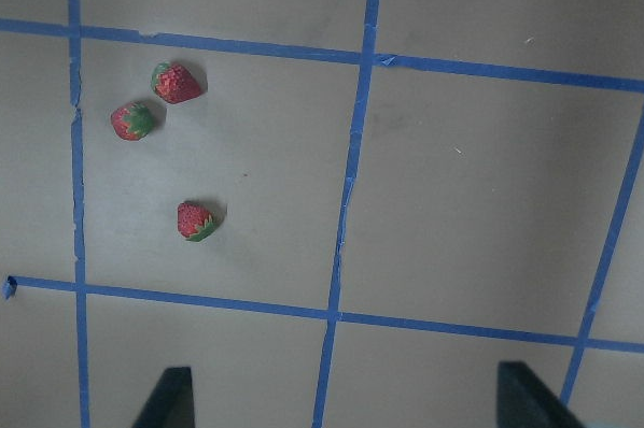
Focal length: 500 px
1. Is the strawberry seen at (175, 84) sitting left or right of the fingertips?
left
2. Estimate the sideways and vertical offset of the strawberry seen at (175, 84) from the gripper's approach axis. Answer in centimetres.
left by 11.7 centimetres, up by 12.1 centimetres
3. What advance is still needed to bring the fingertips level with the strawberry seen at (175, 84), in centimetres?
24.8 centimetres
